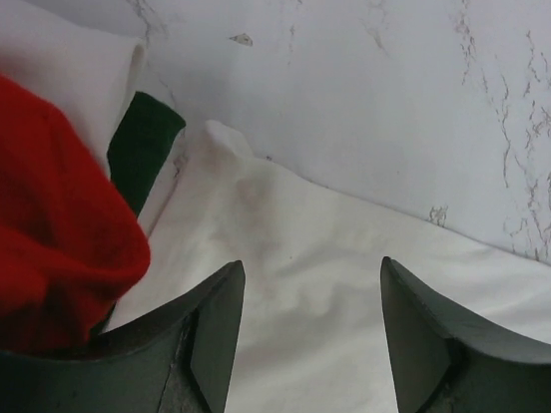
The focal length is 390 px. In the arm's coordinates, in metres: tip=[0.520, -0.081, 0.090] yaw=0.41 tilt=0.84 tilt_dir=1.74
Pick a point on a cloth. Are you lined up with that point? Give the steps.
Cloth: at (64, 247)
Going straight down, the gripper lands at: (279, 246)
Gap right in the picture: about -0.062 m
Gap up in the picture: about 0.019 m
Picture right, in the arm's axes = (cos(yaw), sin(yaw)) = (cos(0.41), sin(0.41)) = (0.917, 0.399)
Picture up, in the arm's axes = (-sin(yaw), cos(yaw)) = (-0.399, 0.917)
Move = gap right * picture right + gap up * picture up = -0.062 * (0.917, 0.399) + 0.019 * (-0.399, 0.917) = (-0.064, -0.007) m
Goal = tip + move = (0.520, -0.081) + (-0.064, -0.007) = (0.456, -0.088) m
Distance to move = sqrt((-0.064)^2 + (-0.007)^2) = 0.064 m
Lined up (within 0.02 m)? 0.064 >= 0.02, so no
